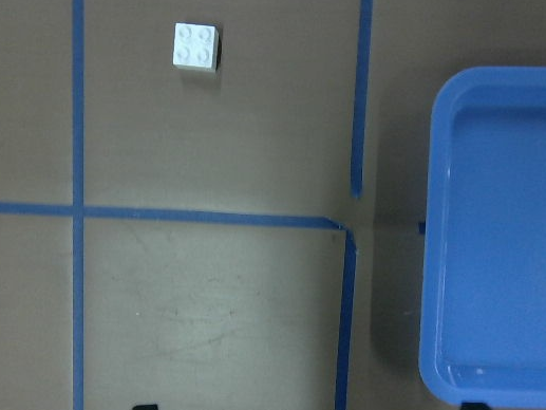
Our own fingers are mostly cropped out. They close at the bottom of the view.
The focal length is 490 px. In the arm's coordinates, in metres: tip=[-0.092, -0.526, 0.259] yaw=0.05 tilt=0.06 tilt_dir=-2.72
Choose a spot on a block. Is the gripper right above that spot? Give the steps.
Block: at (194, 49)
Spot straight below the gripper: (305, 260)
Offset right in the image ≈ -0.090 m
Offset up in the image ≈ 0.177 m
Image right, in the arm's axes = (cos(yaw), sin(yaw)) = (cos(0.05), sin(0.05)) = (0.999, 0.050)
Image up, in the arm's axes = (-sin(yaw), cos(yaw)) = (-0.050, 0.999)
Move = offset right × image right + offset up × image up = -0.090 × (0.999, 0.050) + 0.177 × (-0.050, 0.999) = (-0.099, 0.172) m
Goal = tip + move = (-0.092, -0.526) + (-0.099, 0.172) = (-0.191, -0.354) m
Length of the move = √((-0.099)² + 0.172²) = 0.198 m
Lined up (within 0.02 m)? 0.198 ≥ 0.02, so no
